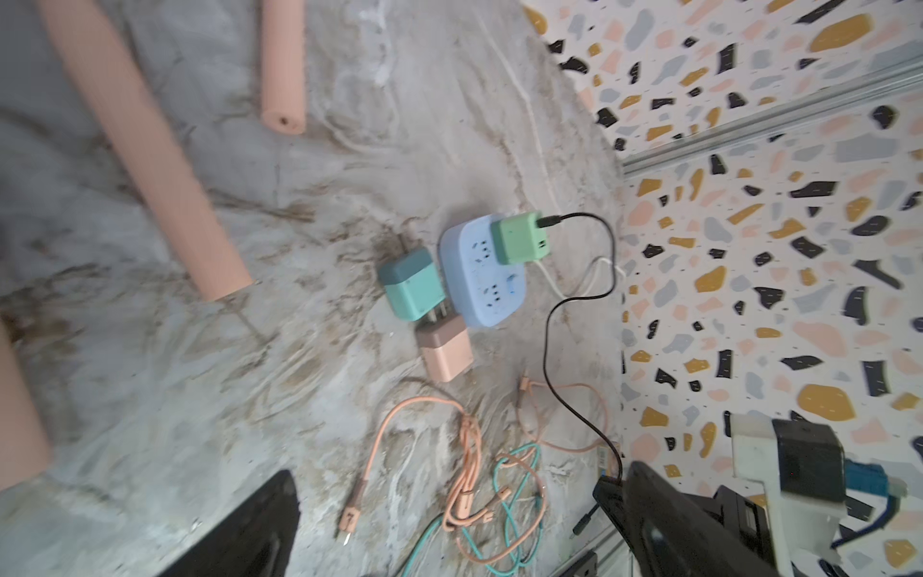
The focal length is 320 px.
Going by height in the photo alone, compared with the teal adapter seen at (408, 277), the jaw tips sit lower.
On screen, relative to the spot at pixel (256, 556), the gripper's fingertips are higher.
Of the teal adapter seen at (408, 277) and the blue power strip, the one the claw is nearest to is the teal adapter.
